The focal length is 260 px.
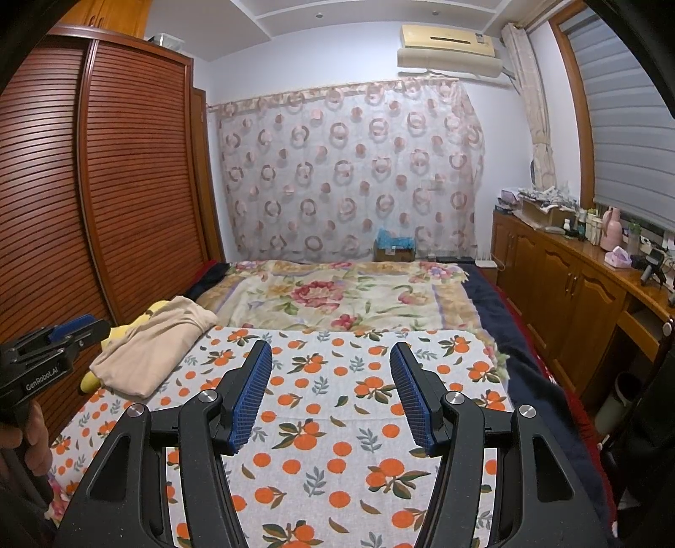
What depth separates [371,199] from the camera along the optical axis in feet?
6.76

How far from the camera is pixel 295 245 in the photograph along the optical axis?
2.32 m

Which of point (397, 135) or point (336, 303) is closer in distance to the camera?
point (336, 303)

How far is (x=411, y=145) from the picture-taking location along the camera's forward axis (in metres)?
1.82

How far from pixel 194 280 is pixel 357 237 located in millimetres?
1387

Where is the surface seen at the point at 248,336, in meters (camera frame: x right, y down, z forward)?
(-0.162, 0.111, 0.484)

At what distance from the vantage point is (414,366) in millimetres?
96

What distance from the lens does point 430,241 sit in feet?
6.79

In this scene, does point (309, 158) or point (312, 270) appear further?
point (309, 158)

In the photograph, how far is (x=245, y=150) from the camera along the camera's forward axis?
6.640 ft

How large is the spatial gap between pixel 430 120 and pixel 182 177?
1.83 meters

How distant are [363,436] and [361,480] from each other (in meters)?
0.06

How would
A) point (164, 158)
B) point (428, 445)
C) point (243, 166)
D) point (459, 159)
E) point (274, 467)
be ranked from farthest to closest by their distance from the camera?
point (243, 166) → point (459, 159) → point (164, 158) → point (274, 467) → point (428, 445)

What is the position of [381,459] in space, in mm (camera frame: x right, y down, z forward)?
(56, 197, 232)

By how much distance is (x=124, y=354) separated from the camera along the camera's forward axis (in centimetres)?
37.5

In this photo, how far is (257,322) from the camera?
1035 mm

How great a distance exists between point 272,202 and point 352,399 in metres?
2.12

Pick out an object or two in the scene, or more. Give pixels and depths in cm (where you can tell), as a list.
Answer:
- orange-print cloth (338, 421): 28.9 cm
- slatted wardrobe (127, 189): 78.7 cm
- floral blanket (338, 295): 123.6 cm
- wooden cabinets (561, 295)
- dark blue cover (523, 362): 63.3 cm
